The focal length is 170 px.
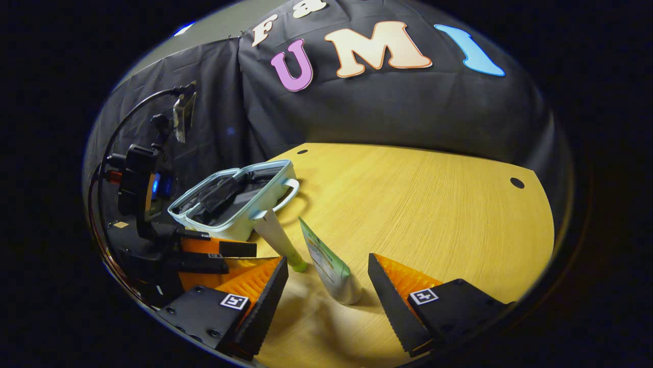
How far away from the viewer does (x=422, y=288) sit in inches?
2.98

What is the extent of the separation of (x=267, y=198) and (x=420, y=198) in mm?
348

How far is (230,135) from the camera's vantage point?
3.349 ft

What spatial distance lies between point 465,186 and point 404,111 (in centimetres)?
37.0

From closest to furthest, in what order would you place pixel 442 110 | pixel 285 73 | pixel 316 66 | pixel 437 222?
pixel 437 222
pixel 442 110
pixel 316 66
pixel 285 73

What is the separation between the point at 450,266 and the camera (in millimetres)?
169

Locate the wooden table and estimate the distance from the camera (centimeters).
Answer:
[433,205], 29.2 centimeters

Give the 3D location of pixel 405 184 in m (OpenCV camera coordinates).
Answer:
(0.197, -0.014, 0.381)

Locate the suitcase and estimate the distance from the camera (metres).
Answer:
(240, 202), 0.451 metres

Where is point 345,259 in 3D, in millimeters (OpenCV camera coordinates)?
(31, 129, 245)

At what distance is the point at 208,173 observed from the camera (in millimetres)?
981

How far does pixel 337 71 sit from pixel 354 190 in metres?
0.56

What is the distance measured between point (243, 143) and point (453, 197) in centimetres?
130.8

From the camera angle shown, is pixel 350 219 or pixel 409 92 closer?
pixel 350 219

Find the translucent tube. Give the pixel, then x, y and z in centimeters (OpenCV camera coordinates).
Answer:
(278, 237), at (-5.9, 6.6, 18.5)

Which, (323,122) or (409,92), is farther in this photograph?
(323,122)

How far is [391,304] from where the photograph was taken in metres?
0.08

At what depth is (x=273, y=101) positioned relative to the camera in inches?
32.48

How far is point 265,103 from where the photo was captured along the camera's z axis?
0.87 meters

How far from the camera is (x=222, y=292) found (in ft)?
0.21
